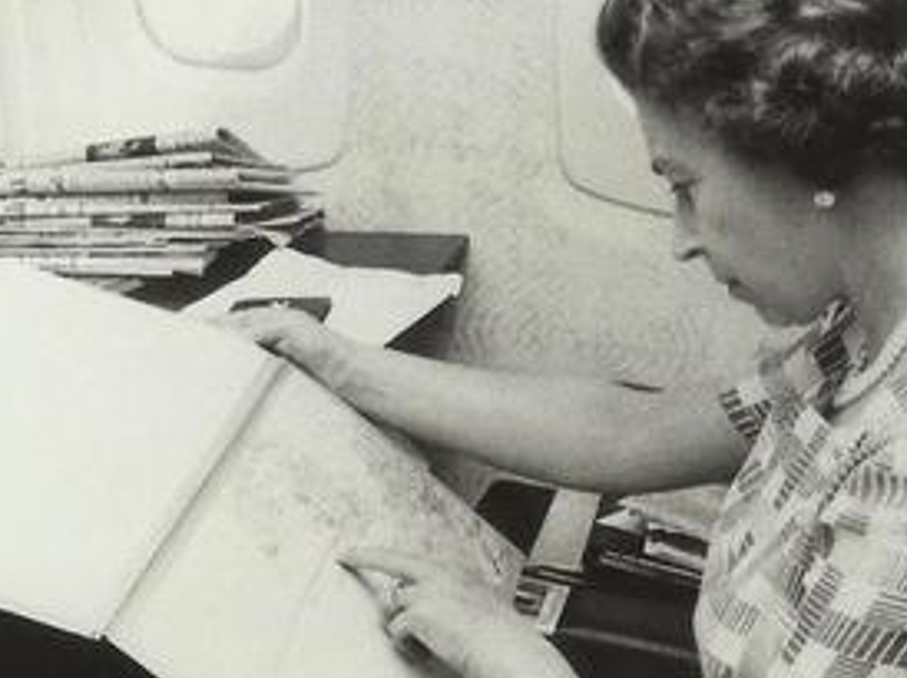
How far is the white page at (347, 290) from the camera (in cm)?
160.5
